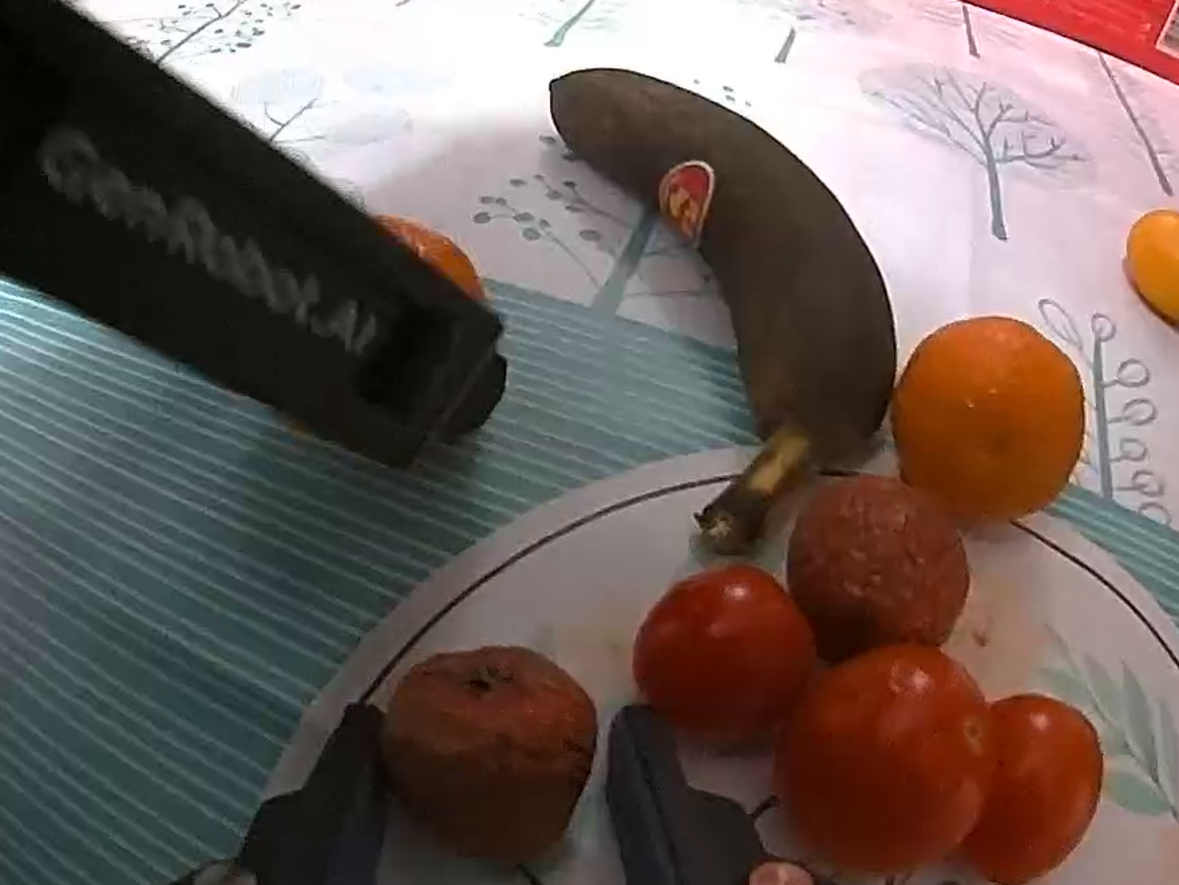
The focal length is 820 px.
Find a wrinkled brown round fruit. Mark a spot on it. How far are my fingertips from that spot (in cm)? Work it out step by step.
Where the fingertips would meet: pixel (504, 740), depth ≈ 12.9 cm
Wrinkled brown round fruit: pixel (487, 751), depth ≈ 10.3 cm
Ahead = object depth - fingertip depth = 10.3 - 12.9 = -2.6 cm
Right of the fingertips ≈ -0.2 cm
Down from the fingertips ≈ -0.6 cm
Distance = √(ahead² + right² + down²) = √((-2.6)² + (-0.2)² + (-0.6)²) = 2.7 cm
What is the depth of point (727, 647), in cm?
11.3
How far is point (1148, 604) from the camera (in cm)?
13.4
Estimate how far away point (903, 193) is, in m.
0.210
